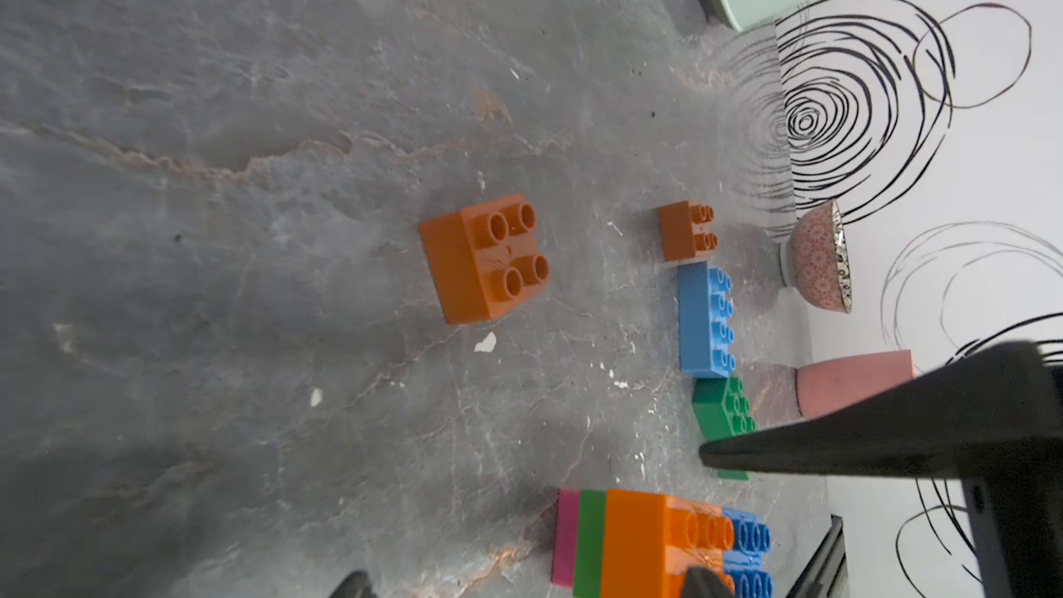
Input: would the orange oblong brick located at 487,265 be more than 2 centimeters across
Yes or no?
Output: Yes.
Input: Give me the depth of the long green brick located at 591,499. (Unit: cm) Tell me briefly.
Output: Roughly 16.9 centimeters.
Input: The blue brick located at 706,339 vs the orange oblong brick located at 487,265, which is nearer the lens? Tell me briefly.
Output: I'd say the orange oblong brick.
